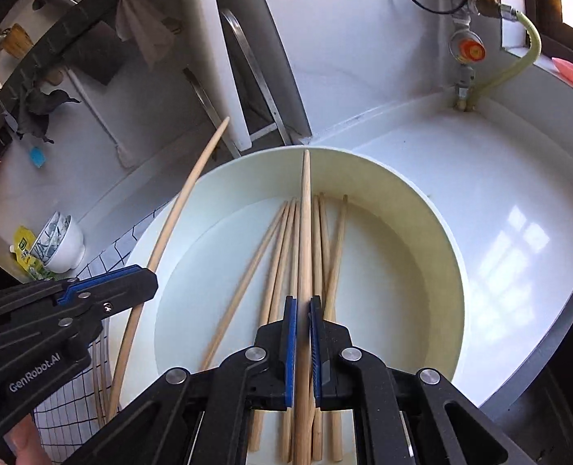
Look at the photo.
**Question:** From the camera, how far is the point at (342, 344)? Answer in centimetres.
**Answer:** 8.6 centimetres

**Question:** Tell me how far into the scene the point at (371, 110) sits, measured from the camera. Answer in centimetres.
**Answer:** 30.7 centimetres

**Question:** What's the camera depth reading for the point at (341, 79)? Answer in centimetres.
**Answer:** 26.1 centimetres

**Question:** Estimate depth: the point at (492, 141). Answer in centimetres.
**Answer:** 26.3 centimetres

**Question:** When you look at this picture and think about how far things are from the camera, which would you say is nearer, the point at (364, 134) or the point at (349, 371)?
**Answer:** the point at (349, 371)

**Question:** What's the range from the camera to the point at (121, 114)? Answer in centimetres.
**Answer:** 37.6 centimetres

